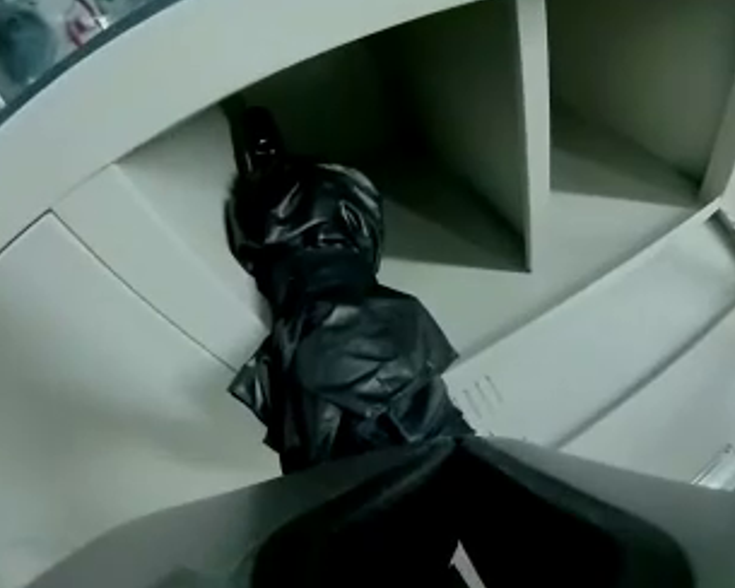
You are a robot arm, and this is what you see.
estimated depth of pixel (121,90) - 9 centimeters.
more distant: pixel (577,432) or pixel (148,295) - Pixel (577,432).
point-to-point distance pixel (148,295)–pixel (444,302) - 25 centimeters.
